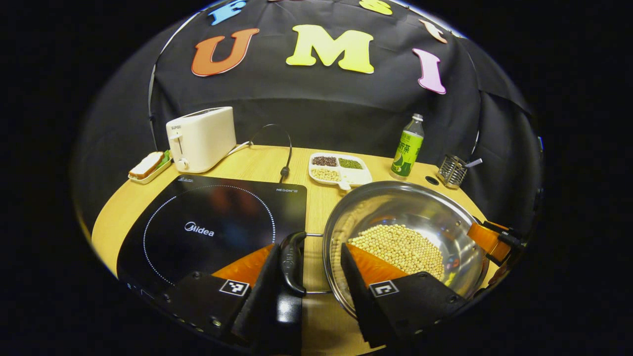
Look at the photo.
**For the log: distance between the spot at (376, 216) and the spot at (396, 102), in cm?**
around 55.5 centimetres

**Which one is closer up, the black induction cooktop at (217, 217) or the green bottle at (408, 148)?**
the black induction cooktop

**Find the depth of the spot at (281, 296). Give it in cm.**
around 9.7 centimetres

